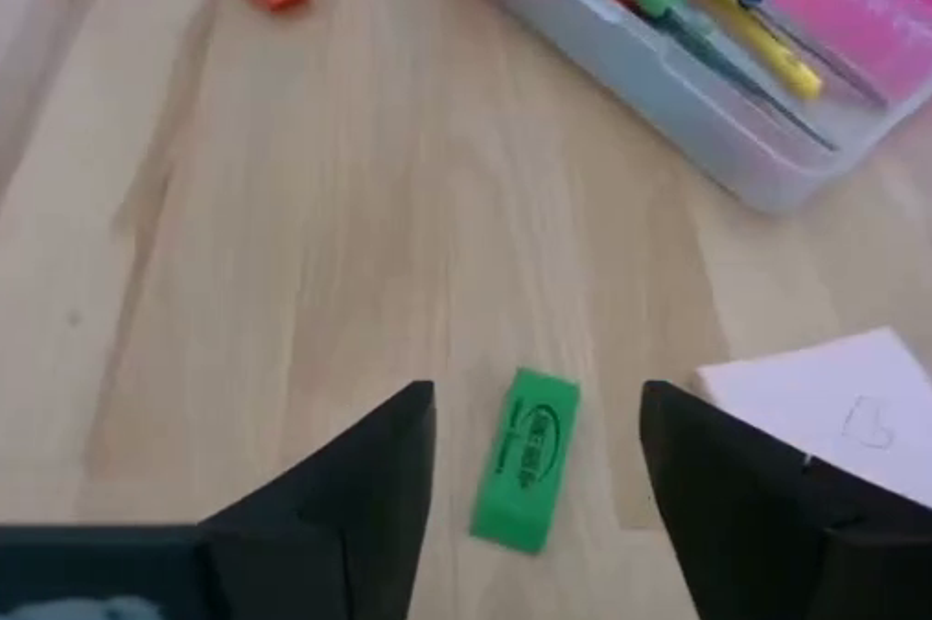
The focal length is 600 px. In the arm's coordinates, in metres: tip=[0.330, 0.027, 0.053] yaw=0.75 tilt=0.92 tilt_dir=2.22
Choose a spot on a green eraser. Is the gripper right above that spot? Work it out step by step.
Green eraser: at (525, 459)
Spot straight below the gripper: (492, 484)
Error right in the picture: about 0.010 m
Error up in the picture: about 0.007 m
Picture right, in the arm's axes = (cos(yaw), sin(yaw)) = (cos(0.75), sin(0.75)) = (0.732, 0.682)
Picture up, in the arm's axes = (-sin(yaw), cos(yaw)) = (-0.682, 0.732)
Move = error right * picture right + error up * picture up = 0.010 * (0.732, 0.682) + 0.007 * (-0.682, 0.732) = (0.003, 0.012) m
Goal = tip + move = (0.330, 0.027) + (0.003, 0.012) = (0.333, 0.039) m
Length of the move = sqrt(0.003^2 + 0.012^2) = 0.012 m
Lined up (within 0.02 m)? 0.012 < 0.02, so yes
